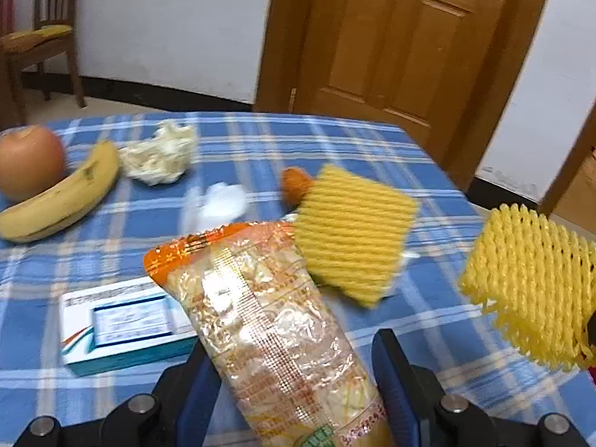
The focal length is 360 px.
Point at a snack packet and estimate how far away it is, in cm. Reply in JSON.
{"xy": [305, 393], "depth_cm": 9.4}
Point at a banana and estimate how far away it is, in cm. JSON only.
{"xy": [63, 204], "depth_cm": 22.1}
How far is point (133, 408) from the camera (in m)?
0.072
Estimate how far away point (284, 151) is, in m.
0.376
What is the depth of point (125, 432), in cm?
6.4
